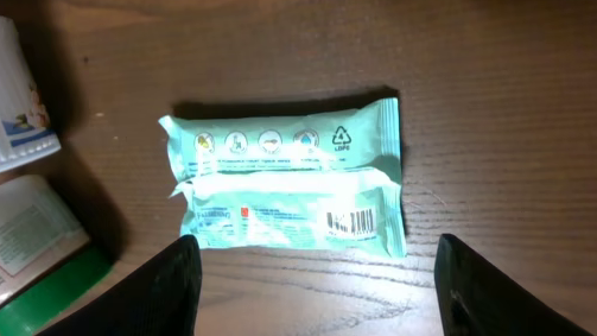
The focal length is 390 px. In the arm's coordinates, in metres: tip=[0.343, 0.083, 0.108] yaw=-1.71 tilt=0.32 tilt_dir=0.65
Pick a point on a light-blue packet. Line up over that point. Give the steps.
Light-blue packet: pixel (289, 179)
Where the gripper would land: (361, 159)
Error right in the image: about -0.038 m
Error up in the image: about -0.013 m
Image right, in the arm's axes = (cos(yaw), sin(yaw)) = (cos(-1.71), sin(-1.71)) = (-0.139, -0.990)
Image up, in the arm's axes = (-sin(yaw), cos(yaw)) = (0.990, -0.139)
Move = error right * image right + error up * image up = -0.038 * (-0.139, -0.990) + (-0.013) * (0.990, -0.139) = (-0.008, 0.039) m
Target = tip + move = (0.343, 0.083) + (-0.008, 0.039) = (0.335, 0.122) m
Length of the move = sqrt((-0.008)^2 + 0.039^2) = 0.040 m
Lined up before the move (within 0.02 m)? 0.040 >= 0.02, so no
